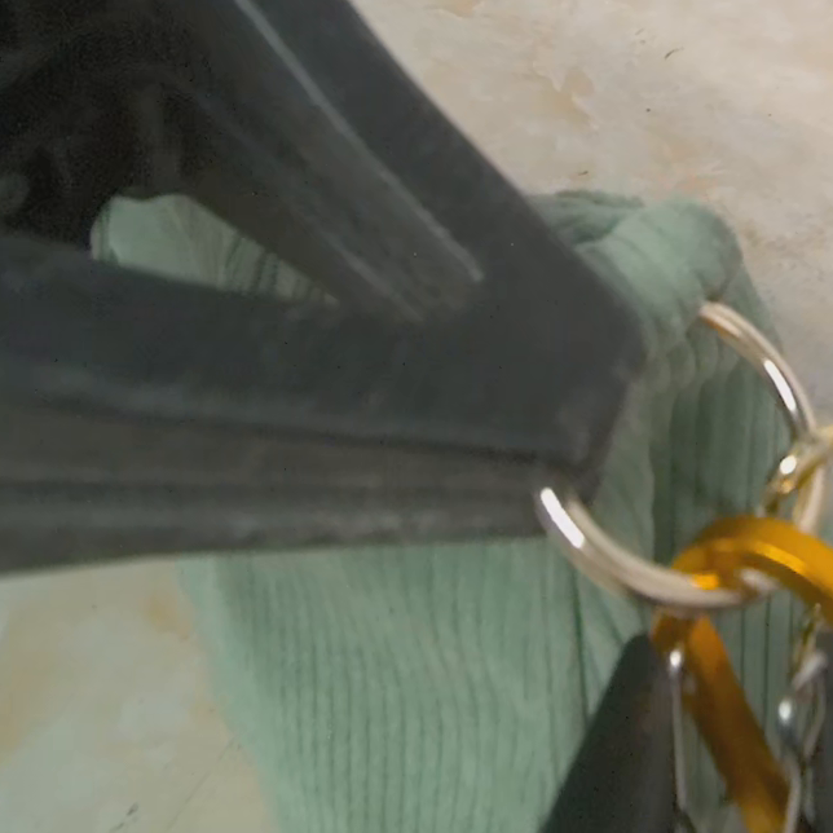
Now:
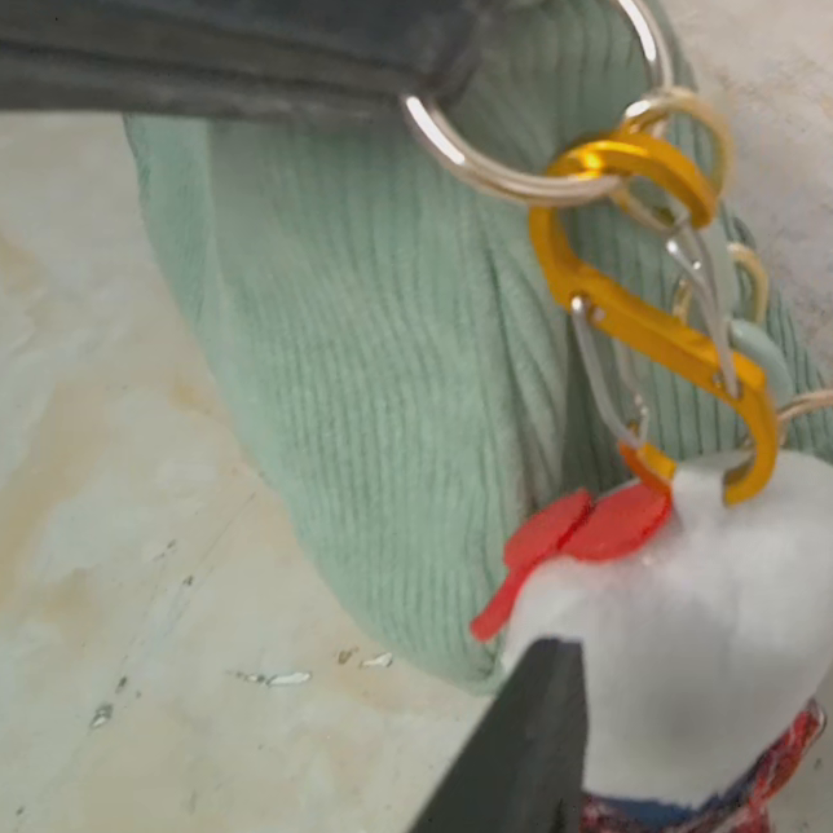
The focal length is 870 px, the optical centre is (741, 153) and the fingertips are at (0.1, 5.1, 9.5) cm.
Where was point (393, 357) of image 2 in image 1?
[437, 683]
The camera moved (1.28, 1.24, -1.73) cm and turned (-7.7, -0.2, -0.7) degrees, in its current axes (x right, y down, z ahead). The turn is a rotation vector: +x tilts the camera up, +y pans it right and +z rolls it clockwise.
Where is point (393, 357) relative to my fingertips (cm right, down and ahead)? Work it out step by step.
Match in image 1: (437, 683)
Lens distortion: small, but non-square pixels can throw off triangulation
Depth ≈ 13.1 cm
Right of the camera ≈ -5.2 cm
Down from the camera ≈ 2.9 cm
Offset = (right, down, depth) - fingertips = (-5.2, 2.9, 13.1) - (0.1, 5.1, 9.5) = (-5.3, -2.2, 3.6) cm
Would the fingertips close on that exact spot? no
